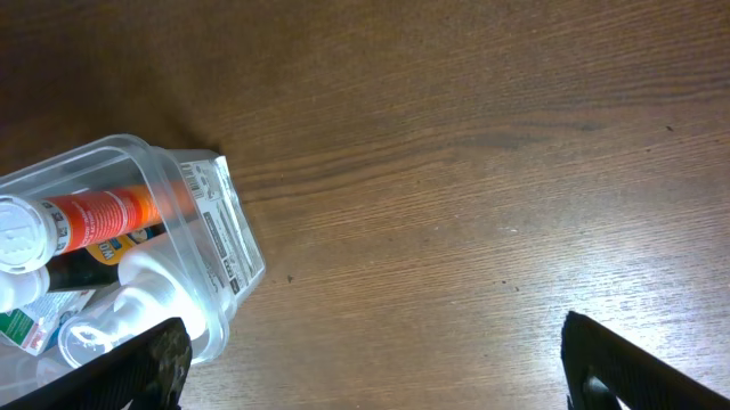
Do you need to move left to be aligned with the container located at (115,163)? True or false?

True

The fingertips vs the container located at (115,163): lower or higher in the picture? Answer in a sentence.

The fingertips are lower in the picture.

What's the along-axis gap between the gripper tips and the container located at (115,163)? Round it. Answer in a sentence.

Looking down the gripper's axis, the fingertips are behind the container located at (115,163) by 13cm.

